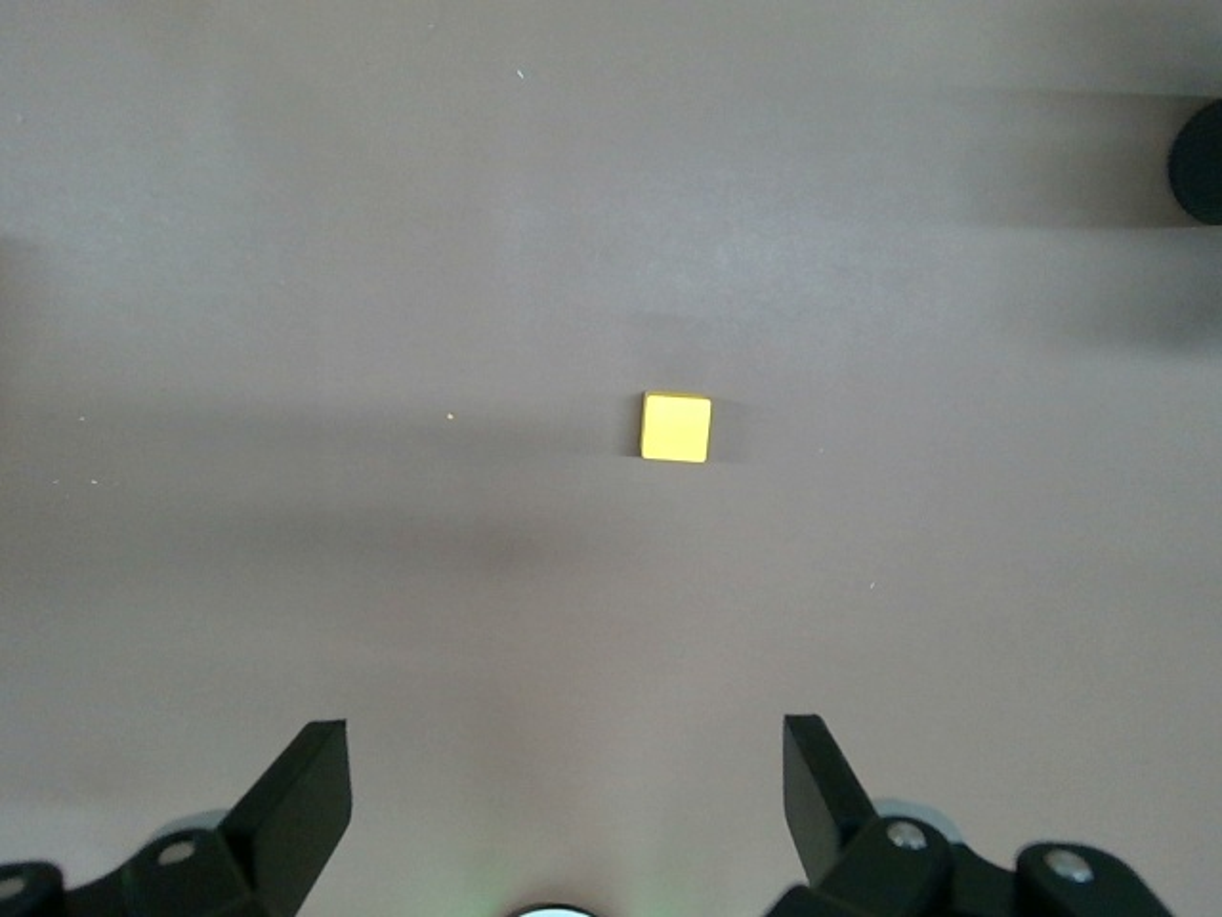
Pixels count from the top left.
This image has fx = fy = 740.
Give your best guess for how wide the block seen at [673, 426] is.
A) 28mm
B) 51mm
B) 51mm
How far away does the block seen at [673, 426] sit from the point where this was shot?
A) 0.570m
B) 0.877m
A) 0.570m
